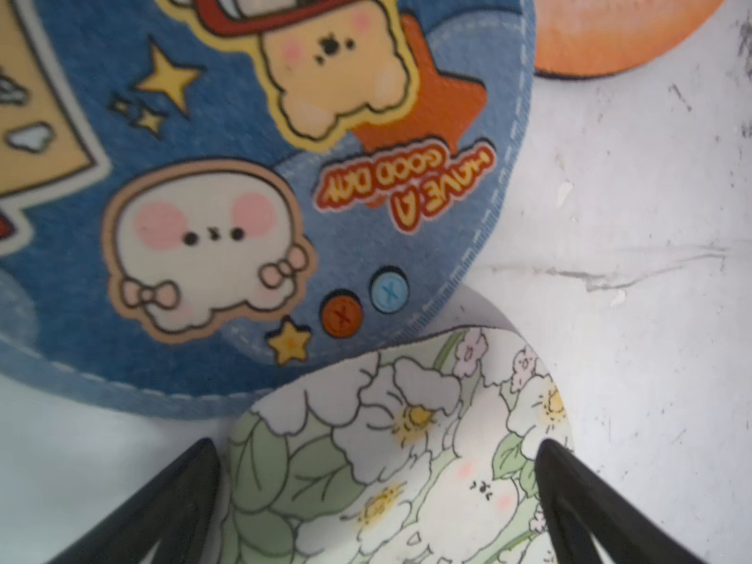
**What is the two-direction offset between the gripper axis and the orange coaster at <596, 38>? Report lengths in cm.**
Right: 6.8 cm, up: 10.7 cm

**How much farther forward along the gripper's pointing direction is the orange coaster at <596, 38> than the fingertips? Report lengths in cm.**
6.0 cm

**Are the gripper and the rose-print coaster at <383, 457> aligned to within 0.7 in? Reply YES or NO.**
YES

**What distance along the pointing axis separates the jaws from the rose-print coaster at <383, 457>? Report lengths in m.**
0.005 m

